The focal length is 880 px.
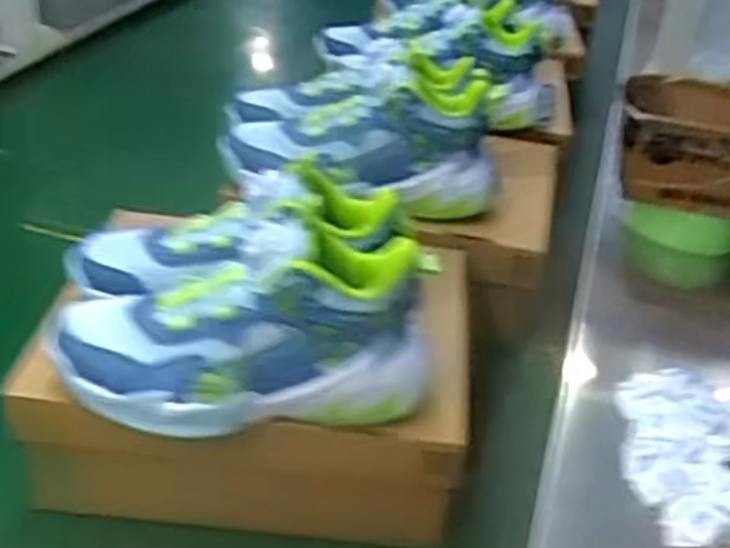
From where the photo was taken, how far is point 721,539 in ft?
2.027

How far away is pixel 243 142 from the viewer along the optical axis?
0.819 meters

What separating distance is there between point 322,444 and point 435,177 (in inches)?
12.24

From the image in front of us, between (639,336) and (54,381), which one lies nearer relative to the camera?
(54,381)

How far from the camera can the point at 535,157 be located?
37.46 inches

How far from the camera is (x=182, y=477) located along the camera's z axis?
59.9 centimetres

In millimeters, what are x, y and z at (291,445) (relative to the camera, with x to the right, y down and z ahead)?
(-48, 112, 577)

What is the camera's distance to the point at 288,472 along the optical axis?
1.935 feet

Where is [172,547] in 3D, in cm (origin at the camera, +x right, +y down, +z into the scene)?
(-13.5, 19.2, 62.8)

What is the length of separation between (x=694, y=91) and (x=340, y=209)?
2.057 ft

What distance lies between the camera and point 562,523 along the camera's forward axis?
0.643 metres

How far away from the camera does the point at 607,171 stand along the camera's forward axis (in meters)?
1.213

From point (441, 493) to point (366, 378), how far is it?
0.107m

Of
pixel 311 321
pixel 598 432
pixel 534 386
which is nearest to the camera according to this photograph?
pixel 311 321

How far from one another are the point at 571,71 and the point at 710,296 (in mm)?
435

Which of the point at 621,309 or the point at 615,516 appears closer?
the point at 615,516

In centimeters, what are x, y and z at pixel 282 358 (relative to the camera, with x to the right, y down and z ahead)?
(-5.1, 5.2, 54.3)

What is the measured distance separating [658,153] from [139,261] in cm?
57.8

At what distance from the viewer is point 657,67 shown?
1.054 meters

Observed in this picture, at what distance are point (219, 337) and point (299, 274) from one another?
66mm

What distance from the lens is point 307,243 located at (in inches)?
20.82

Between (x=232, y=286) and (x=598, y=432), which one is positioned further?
(x=598, y=432)

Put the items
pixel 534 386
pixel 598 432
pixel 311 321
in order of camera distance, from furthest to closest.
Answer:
pixel 534 386 > pixel 598 432 > pixel 311 321
